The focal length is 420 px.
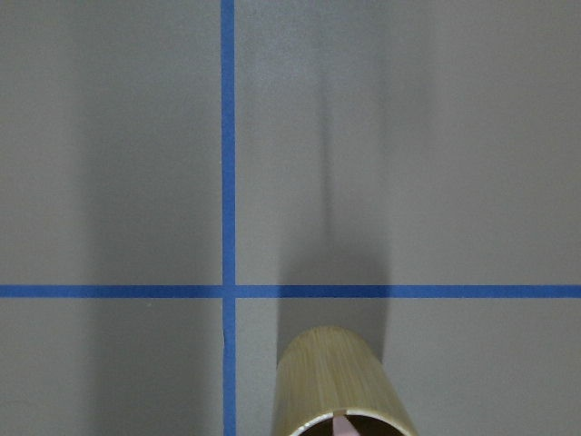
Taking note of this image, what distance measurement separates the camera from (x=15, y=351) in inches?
12.94

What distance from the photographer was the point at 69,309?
1.070ft

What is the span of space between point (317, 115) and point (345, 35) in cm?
6.2

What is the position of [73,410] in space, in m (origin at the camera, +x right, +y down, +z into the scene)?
(-0.172, 0.153, 0.332)

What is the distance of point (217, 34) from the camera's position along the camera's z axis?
1.022ft

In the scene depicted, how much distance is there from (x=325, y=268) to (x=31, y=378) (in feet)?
0.813

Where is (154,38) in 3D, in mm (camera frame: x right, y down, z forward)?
(-102, -132, 312)

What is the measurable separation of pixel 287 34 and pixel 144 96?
116mm

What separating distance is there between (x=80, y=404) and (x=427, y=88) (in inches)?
14.31

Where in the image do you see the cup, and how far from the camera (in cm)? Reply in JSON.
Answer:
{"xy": [342, 386], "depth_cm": 22.6}

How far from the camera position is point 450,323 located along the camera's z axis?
326 mm

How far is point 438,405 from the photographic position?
13.00 inches

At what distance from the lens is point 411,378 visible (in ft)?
1.079

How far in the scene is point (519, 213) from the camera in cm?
32.0

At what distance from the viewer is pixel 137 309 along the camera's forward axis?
0.326m
